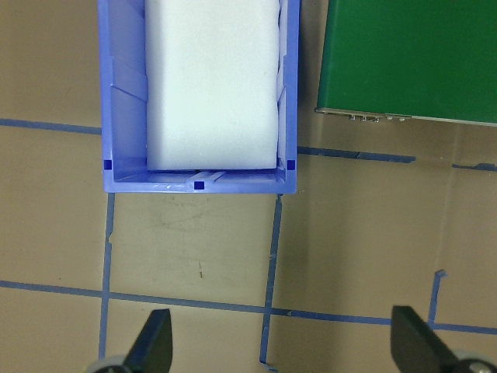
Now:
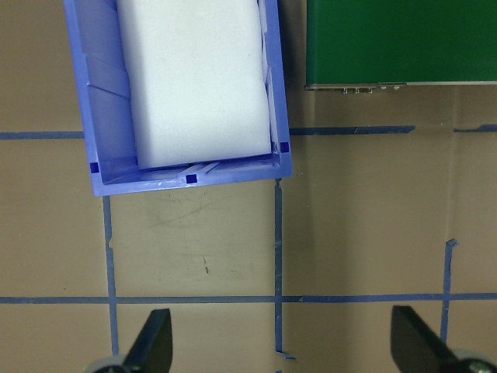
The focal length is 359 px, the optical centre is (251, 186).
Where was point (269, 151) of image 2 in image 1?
[274, 166]
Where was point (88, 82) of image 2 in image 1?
[112, 83]
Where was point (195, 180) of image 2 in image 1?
[202, 187]
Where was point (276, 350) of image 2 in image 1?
[260, 360]
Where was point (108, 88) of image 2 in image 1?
[128, 90]
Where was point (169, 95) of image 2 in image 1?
[185, 102]
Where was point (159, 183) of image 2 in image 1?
[168, 186]
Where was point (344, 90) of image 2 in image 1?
[352, 116]
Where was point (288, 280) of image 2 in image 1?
[279, 293]
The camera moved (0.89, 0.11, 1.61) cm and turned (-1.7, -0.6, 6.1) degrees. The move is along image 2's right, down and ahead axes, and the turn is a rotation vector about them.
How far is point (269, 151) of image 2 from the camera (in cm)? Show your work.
In image 1: (274, 166)
Lens distortion: small
Corrected for the turn = (274, 166) rotated by (1.7, 0.6, -6.1) degrees = (275, 153)
Shift in x = 275 − 269 = 6 px, too small to triangulate
Depth by eye ≈ 46.3 cm
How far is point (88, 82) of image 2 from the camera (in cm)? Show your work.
In image 1: (112, 83)
Lens distortion: small
Corrected for the turn = (112, 83) rotated by (1.7, 0.6, -6.1) degrees = (104, 87)
Shift in x = 104 − 88 = 16 px
Pixels from centre = 104 − 251 = -147 px
Depth = (focal length × move right − pixels from centre × move ahead) ÷ shift = (359 × 0.89 − (-147) × 1.61) ÷ 16 = (319.51 − (-236.67)) ÷ 16 = 556.18 ÷ 16 = 34.8 cm
